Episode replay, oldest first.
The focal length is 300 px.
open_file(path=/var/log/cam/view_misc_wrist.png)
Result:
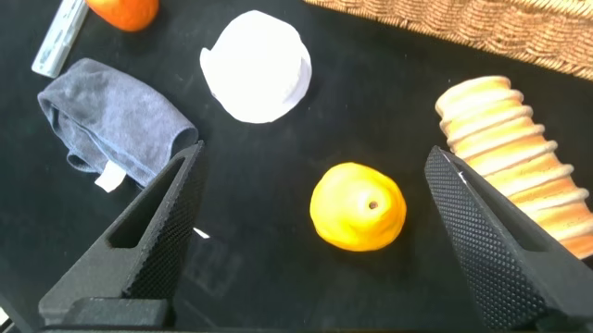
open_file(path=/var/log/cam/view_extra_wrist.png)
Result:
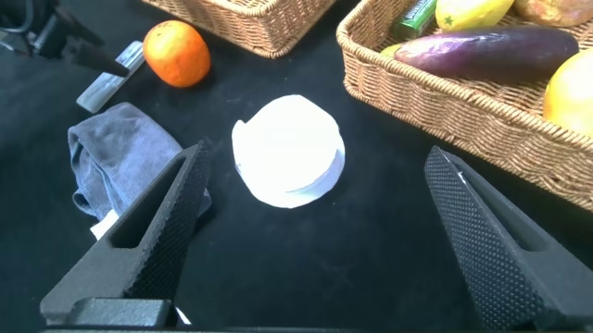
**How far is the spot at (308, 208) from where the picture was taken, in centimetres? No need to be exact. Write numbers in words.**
twenty-eight centimetres

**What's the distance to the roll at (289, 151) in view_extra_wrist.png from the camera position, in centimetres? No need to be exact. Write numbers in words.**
twenty-seven centimetres

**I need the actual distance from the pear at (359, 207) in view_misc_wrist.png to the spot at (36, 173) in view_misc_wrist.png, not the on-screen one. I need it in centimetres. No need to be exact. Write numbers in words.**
forty-two centimetres

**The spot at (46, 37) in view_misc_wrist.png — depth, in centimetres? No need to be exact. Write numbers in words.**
forty-one centimetres

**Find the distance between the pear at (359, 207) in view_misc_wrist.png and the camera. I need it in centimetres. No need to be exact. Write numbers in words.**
nineteen centimetres

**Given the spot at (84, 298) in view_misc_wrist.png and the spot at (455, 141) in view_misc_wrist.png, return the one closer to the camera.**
the spot at (84, 298) in view_misc_wrist.png

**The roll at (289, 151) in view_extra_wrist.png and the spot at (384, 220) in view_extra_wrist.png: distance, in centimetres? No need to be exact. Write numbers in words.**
ten centimetres

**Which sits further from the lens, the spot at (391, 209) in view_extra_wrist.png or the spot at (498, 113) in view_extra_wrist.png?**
the spot at (391, 209) in view_extra_wrist.png

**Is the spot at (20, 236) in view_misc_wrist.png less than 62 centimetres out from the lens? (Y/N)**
Y

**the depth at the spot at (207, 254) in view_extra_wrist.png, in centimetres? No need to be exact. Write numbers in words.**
twenty-eight centimetres

